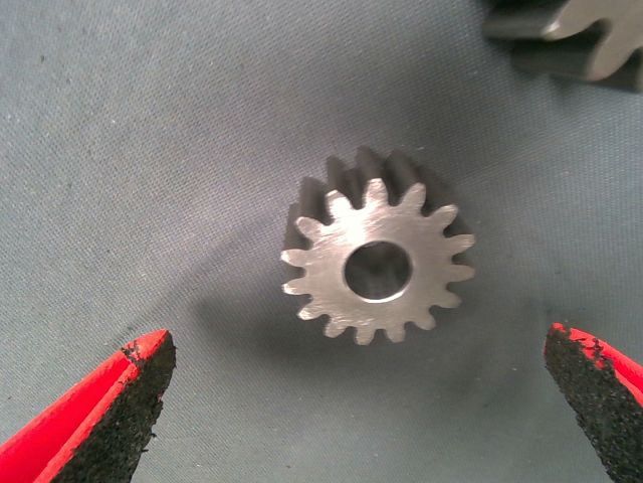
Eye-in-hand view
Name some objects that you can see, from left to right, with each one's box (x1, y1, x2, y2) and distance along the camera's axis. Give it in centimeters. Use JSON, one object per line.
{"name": "silver metal gear", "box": [281, 148, 474, 345], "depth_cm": 7.8}
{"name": "silver metal gear", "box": [483, 0, 643, 93], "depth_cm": 5.9}

